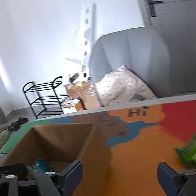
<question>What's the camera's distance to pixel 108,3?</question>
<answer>174.0 cm</answer>
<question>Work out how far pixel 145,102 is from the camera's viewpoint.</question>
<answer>53.2 cm</answer>
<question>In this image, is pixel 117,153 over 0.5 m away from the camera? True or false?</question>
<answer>false</answer>
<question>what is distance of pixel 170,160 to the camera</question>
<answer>30.7 cm</answer>
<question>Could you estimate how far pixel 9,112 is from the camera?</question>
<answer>289.4 cm</answer>
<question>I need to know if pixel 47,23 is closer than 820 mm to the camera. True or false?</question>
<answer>false</answer>
